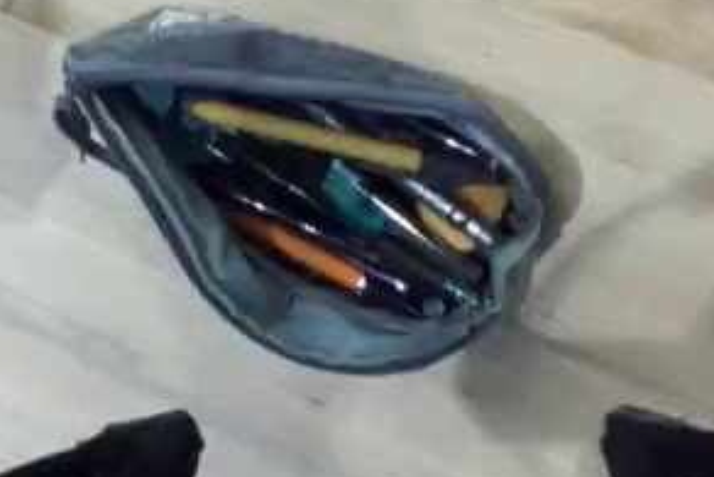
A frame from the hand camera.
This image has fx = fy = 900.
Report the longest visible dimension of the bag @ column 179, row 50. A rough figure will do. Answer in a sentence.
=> The object referred to as the bag @ column 179, row 50 is roughly 206 millimetres long.
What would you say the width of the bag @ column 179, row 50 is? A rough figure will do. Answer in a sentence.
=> The span of the bag @ column 179, row 50 from edge to edge is 121 millimetres.
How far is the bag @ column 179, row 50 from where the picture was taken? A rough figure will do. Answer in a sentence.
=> Judging by eye, the bag @ column 179, row 50 is 359 millimetres from the camera.
